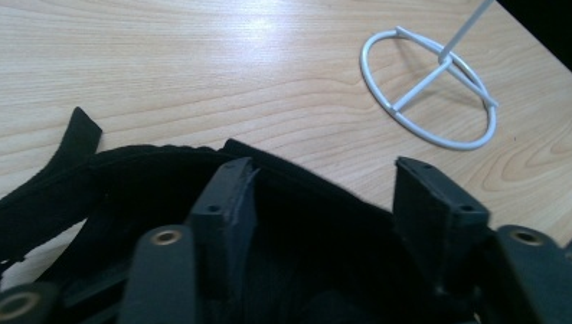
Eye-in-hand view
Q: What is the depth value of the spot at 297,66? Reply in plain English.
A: Roughly 23.9 cm from the viewpoint.
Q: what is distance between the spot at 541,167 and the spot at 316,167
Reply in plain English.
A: Best guess: 21.5 cm.
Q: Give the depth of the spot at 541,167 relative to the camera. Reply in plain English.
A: I'd say 26.6 cm.
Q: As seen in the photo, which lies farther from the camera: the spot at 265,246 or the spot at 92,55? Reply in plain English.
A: The spot at 92,55, by depth.
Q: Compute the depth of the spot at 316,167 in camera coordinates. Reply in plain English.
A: About 19.5 cm from the camera.
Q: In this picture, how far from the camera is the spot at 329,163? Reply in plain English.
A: About 20.0 cm.
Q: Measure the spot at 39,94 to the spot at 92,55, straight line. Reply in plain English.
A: About 3.9 cm apart.
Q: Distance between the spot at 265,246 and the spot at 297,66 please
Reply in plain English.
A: 14.4 cm or so.
